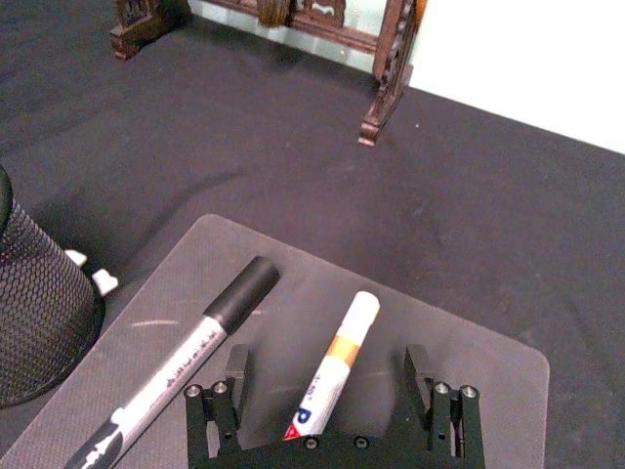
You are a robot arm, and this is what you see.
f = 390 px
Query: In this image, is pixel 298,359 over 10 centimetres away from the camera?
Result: yes
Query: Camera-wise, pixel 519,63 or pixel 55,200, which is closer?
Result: pixel 55,200
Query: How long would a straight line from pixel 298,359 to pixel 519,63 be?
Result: 28.3 centimetres
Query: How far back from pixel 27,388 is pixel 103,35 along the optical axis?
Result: 20.2 centimetres
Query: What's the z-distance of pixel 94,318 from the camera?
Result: 20.5 centimetres
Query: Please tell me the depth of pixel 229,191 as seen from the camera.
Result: 27.2 centimetres
